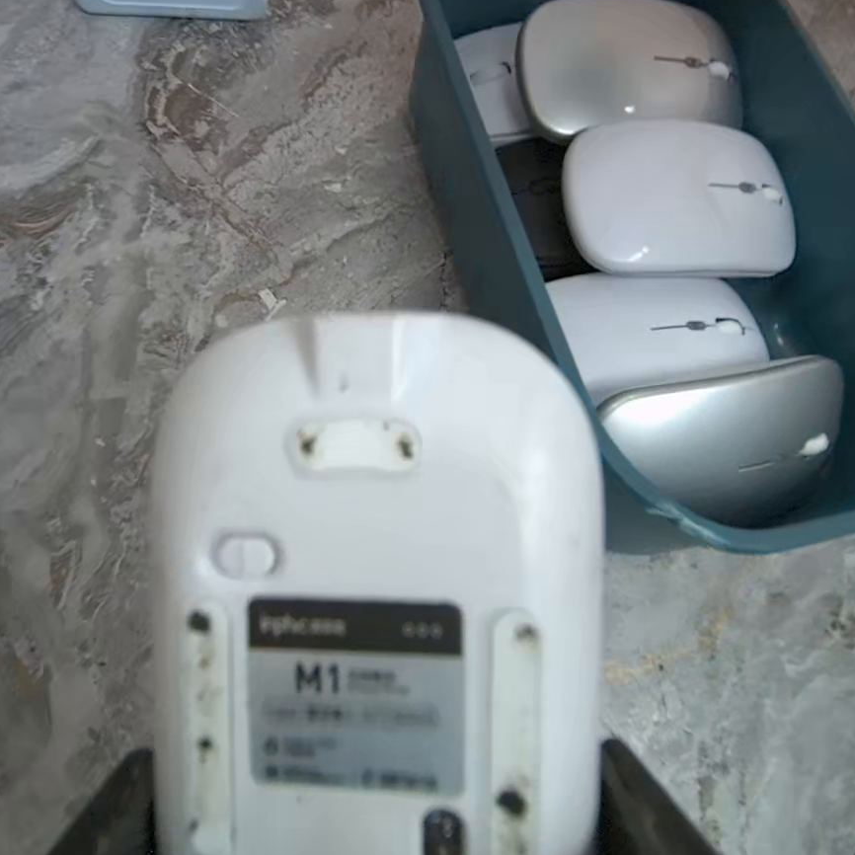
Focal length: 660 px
breadth of the white mouse at pixel (677, 201)	0.058 m.
